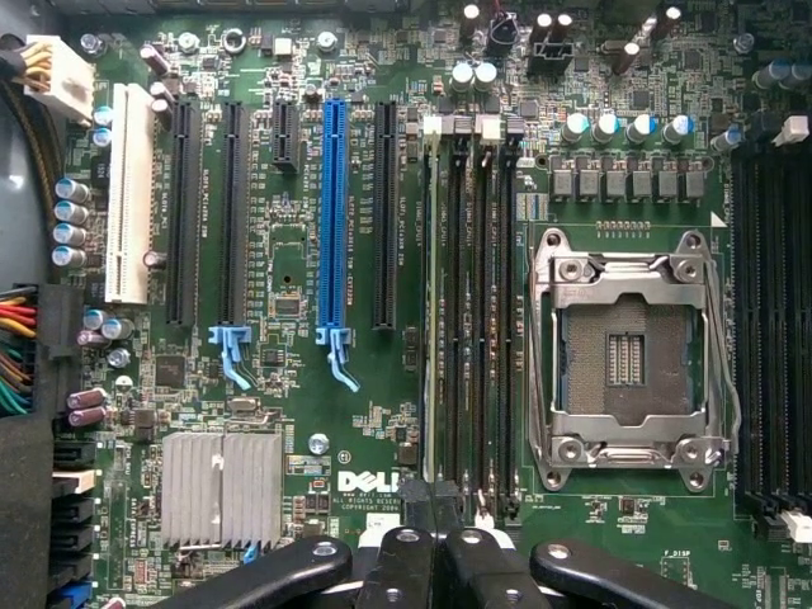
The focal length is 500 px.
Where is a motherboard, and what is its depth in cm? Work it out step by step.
Position in the image: (288, 275)
Endpoints: (85, 304), (755, 304)
Size in the image = 755 - 85 = 670 px
Real size ~ 27.0 cm
Distance from the camera = focal length * real size / size in the image = 500 * 27.0 / 670 = 20.1 cm
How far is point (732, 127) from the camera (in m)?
0.198
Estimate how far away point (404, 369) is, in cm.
20.1
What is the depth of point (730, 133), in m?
0.196
